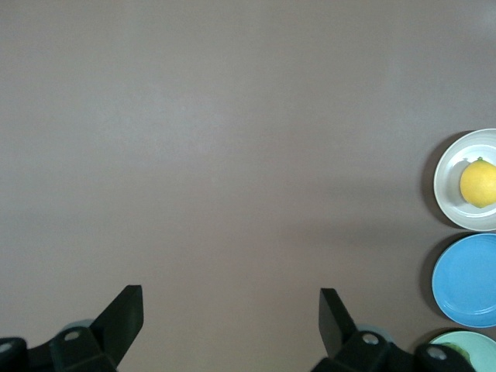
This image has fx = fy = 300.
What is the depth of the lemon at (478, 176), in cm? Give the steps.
Real size ≈ 8.9 cm
Opposite edges: (478, 159), (478, 207)
Apparent size = 207 - 159 = 48 px
Depth = focal length · real size / apparent size = 300 · 8.9 / 48 = 55.6 cm
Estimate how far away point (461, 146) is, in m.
0.57
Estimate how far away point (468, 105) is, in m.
0.57
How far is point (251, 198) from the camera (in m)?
0.62
